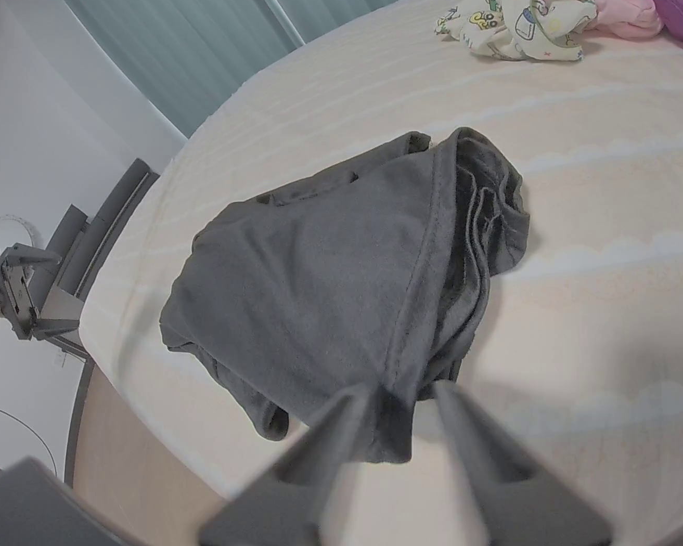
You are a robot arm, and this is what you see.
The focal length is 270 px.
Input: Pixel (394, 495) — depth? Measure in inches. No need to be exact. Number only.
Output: 4
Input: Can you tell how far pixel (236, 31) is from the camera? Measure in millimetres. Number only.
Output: 1301
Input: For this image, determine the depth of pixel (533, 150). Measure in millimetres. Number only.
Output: 146
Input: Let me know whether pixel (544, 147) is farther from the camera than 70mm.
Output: yep
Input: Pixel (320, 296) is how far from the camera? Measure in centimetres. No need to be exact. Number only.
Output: 17
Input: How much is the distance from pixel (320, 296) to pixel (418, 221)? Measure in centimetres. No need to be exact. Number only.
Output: 8
